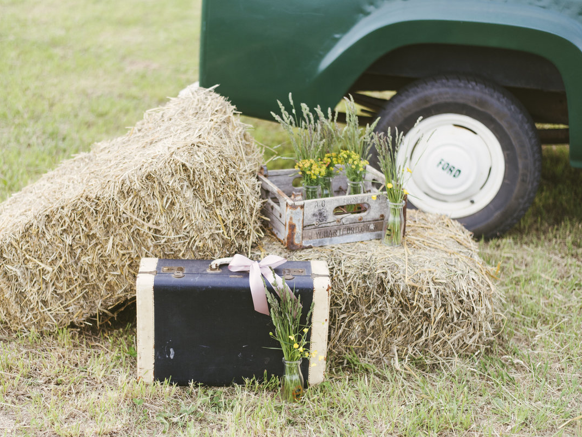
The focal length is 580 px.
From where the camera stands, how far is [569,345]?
2.92 m

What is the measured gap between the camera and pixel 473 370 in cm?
275

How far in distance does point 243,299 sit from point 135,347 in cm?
71

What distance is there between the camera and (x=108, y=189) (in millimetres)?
2618

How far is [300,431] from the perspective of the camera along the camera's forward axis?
7.77 feet

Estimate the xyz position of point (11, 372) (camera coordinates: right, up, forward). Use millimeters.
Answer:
(-1257, -694, 2595)

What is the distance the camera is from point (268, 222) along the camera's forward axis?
308 cm

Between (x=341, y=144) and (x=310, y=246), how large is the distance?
630 millimetres

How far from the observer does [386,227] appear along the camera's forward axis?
2946mm

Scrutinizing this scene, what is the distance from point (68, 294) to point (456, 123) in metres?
2.47

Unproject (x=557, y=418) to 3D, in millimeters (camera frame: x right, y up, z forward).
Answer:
(1133, -849, 2473)

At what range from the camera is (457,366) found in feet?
9.06

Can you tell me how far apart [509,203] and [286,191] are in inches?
56.3

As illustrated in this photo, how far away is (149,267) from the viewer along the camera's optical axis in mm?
2526

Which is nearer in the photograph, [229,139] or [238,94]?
[229,139]

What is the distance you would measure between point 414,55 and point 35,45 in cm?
524

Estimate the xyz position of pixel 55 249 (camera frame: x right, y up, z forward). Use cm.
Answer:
(-109, -14, 268)

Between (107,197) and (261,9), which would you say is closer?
(107,197)

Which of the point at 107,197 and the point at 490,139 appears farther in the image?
the point at 490,139

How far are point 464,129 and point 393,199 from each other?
104 cm

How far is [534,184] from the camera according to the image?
3597 millimetres
